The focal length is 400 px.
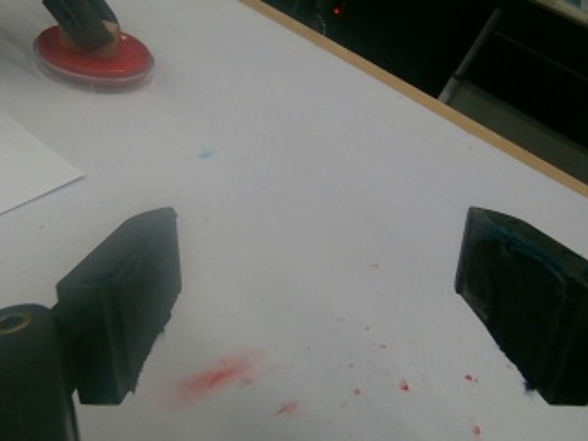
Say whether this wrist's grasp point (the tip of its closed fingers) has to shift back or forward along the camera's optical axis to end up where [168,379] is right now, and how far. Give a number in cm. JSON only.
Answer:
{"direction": "forward", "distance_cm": 4.2}

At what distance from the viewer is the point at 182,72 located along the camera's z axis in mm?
330

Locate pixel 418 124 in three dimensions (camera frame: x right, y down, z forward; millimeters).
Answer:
(124, -96, 400)

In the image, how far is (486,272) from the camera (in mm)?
89

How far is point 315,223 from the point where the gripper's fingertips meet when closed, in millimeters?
134

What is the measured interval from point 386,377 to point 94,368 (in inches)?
5.93

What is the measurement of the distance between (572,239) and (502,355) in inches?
6.88

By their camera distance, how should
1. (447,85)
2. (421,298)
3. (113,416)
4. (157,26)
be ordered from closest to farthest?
(113,416), (421,298), (157,26), (447,85)

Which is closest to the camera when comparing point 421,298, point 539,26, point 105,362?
point 105,362

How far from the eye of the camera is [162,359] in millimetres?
160

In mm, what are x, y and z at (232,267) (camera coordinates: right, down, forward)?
(-31, 24, 204)

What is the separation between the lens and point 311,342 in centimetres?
18.6

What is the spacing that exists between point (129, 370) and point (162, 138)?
0.709ft

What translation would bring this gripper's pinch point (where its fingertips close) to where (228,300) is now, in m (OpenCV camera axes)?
(-0.038, 0.031, 0.076)

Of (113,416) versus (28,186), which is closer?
(113,416)

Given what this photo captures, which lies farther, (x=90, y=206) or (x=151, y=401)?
(x=90, y=206)

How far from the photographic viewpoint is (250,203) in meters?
0.242

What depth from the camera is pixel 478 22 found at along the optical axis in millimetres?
1477

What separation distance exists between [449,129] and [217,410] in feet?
1.197

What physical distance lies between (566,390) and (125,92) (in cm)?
29.8

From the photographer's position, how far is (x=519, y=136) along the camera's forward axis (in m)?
1.562

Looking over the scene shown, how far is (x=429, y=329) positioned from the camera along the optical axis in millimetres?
214

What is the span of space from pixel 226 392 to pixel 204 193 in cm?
11.7

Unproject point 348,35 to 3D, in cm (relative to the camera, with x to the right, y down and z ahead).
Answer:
(25.7, -87.7, 189.4)

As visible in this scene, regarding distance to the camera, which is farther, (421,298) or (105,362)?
(421,298)

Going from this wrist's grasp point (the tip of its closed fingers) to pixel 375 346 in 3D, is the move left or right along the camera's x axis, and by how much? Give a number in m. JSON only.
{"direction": "right", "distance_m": 0.033}

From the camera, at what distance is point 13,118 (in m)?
0.231
